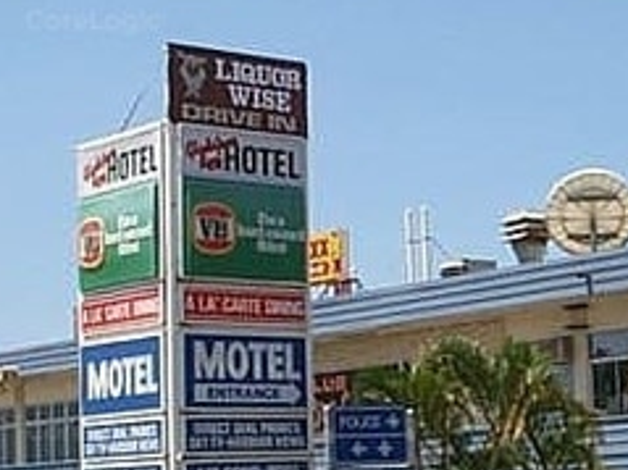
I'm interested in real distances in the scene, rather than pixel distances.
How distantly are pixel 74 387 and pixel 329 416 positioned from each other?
1010 inches

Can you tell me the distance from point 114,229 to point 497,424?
5.66m

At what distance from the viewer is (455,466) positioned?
2697cm

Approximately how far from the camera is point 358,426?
69.7ft

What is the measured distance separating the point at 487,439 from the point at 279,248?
386cm

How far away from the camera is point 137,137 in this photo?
85.8ft

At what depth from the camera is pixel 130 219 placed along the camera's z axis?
26224 millimetres

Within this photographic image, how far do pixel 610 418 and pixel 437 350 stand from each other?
509 cm

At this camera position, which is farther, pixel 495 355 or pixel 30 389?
pixel 30 389

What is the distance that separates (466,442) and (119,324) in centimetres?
490

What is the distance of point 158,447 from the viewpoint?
25184mm

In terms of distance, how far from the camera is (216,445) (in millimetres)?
25284

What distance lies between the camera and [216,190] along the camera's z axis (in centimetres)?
2581

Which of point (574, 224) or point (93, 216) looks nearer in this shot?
point (93, 216)

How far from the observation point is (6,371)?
1798 inches

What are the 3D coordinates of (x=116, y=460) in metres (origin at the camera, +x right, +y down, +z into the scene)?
(-2.52, 2.89, 25.98)

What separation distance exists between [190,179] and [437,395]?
4318 millimetres

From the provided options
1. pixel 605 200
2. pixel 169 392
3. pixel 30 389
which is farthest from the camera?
pixel 30 389

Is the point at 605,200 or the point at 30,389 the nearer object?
the point at 605,200

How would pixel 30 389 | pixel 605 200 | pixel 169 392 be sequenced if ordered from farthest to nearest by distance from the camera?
pixel 30 389 > pixel 605 200 > pixel 169 392

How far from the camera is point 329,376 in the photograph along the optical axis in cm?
3944

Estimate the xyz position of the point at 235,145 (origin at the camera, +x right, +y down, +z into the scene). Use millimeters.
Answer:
(-1005, -1142, 26008)

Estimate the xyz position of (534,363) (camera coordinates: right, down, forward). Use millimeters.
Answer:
(2910, 1699, 26533)
